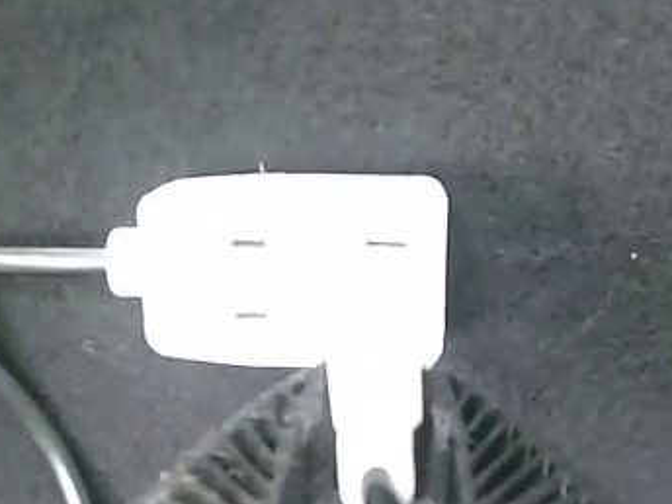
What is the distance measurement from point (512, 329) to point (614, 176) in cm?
3.2

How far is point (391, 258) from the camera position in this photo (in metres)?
0.13

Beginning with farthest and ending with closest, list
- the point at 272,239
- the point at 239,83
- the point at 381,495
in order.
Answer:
1. the point at 239,83
2. the point at 272,239
3. the point at 381,495

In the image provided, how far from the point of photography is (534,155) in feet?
0.49

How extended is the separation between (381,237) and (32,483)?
9.2cm

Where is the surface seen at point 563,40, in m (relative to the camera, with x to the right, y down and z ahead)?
(0.038, -0.035, 0.145)

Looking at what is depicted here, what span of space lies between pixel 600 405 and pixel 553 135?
0.164ft

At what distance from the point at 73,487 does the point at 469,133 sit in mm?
100

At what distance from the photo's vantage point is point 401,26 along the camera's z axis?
148 mm

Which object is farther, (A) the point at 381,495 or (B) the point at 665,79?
(B) the point at 665,79

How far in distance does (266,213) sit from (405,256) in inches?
0.86

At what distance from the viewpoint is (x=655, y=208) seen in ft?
0.49

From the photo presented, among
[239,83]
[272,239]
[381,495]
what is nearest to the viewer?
[381,495]

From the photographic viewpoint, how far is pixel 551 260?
0.503 ft

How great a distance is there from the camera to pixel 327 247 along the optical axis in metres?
0.13

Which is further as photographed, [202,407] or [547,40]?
[202,407]

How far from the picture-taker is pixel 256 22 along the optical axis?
5.97 inches

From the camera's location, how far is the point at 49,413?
0.568ft

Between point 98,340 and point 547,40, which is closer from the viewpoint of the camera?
point 547,40

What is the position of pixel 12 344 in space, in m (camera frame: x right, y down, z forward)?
(-0.059, 0.017, 0.171)

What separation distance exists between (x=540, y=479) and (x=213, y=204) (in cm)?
6.3

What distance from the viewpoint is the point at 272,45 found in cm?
15.2

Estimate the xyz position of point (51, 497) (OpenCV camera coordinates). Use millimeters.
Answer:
(-54, 47, 177)
